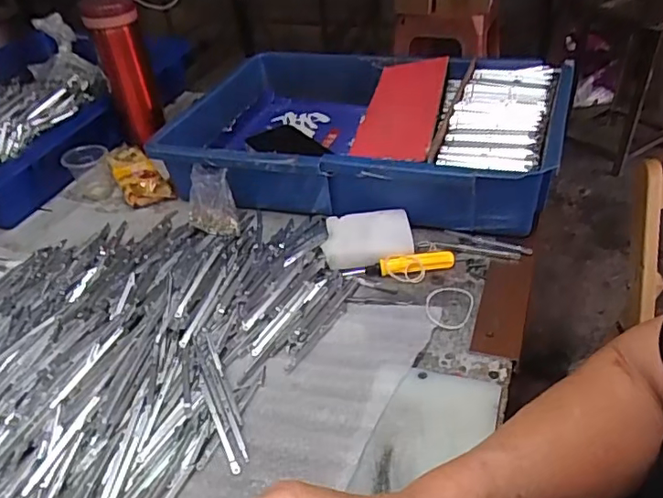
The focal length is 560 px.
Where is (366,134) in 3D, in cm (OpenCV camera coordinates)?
(3.9, -12.4, 63.3)

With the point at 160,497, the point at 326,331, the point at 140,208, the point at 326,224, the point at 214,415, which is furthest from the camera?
the point at 140,208

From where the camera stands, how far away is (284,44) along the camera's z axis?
7.954 ft

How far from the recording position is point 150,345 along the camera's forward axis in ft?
1.464

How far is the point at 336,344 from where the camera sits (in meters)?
0.456

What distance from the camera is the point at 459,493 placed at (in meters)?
0.269

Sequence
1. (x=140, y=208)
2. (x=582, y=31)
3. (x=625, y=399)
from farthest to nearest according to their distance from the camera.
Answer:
1. (x=582, y=31)
2. (x=140, y=208)
3. (x=625, y=399)

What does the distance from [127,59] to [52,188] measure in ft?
0.569

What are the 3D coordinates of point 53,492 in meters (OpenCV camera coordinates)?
(-0.184, 0.162, 0.365)

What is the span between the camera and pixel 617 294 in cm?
125.0

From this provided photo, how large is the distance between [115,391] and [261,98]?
497mm

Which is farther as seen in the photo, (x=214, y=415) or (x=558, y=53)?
(x=558, y=53)

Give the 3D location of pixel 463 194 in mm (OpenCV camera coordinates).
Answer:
(120, -48, 515)

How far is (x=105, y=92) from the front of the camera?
2.407 ft

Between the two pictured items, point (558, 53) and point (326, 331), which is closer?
point (326, 331)

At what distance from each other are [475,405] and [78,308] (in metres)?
0.329

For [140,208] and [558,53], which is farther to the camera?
[558,53]

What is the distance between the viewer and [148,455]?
38.2cm

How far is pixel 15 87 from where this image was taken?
766mm

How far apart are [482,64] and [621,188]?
107.1 centimetres

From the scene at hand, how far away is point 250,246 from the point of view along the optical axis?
576mm

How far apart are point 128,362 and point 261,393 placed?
10.6 cm

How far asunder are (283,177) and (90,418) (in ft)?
0.950
